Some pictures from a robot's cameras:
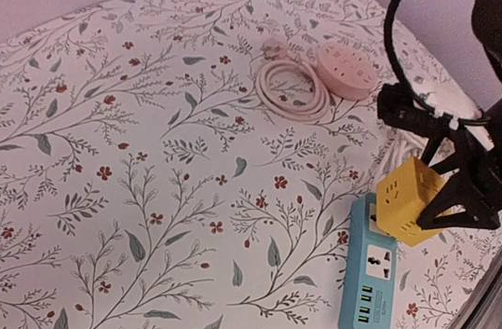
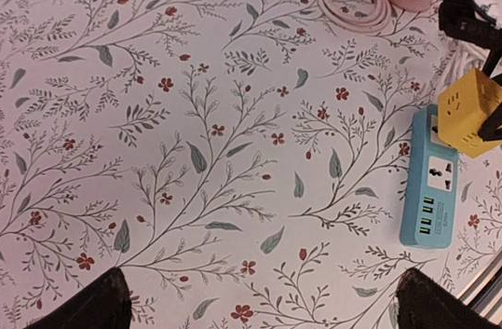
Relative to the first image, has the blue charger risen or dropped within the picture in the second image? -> Risen
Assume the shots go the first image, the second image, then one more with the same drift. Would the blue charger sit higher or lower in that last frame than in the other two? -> Higher
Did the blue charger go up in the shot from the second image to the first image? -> No
